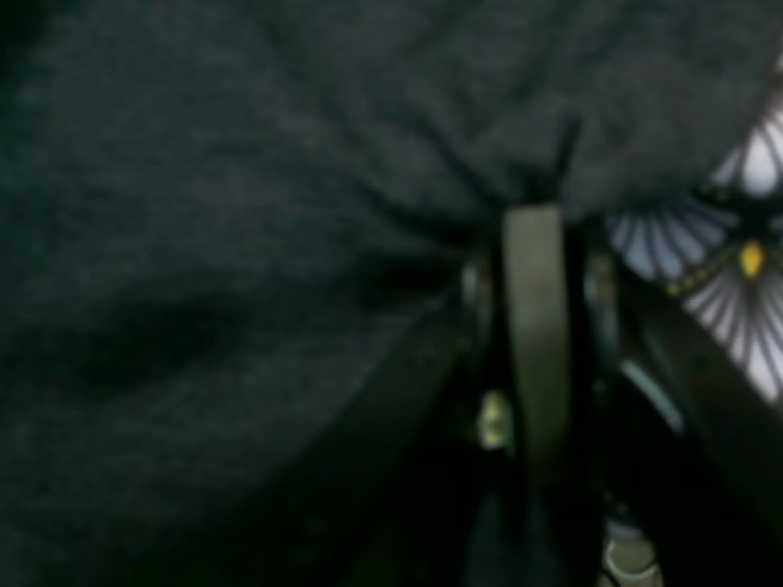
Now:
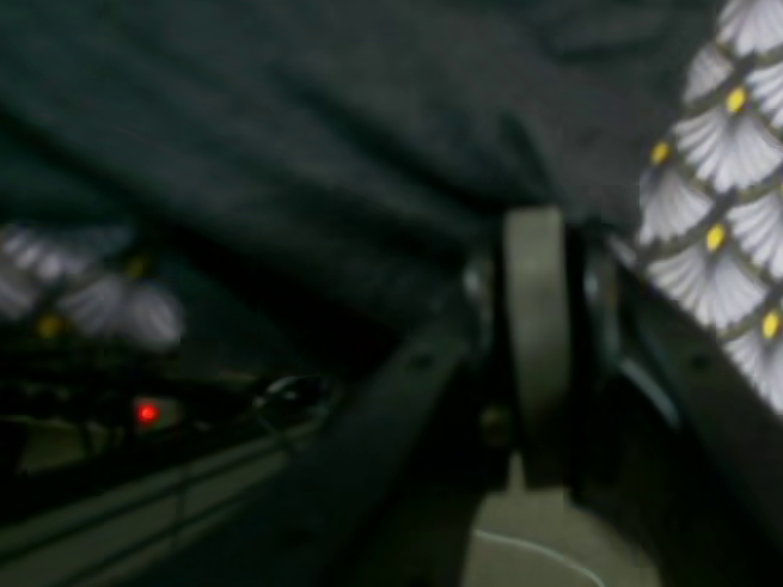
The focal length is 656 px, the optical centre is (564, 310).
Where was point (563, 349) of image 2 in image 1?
on the gripper
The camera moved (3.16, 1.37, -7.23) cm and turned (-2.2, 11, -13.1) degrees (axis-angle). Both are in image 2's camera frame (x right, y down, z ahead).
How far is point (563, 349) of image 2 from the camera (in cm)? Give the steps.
Match in image 1: it moves with the camera, so can't triangulate
Depth ≈ 9.8 cm
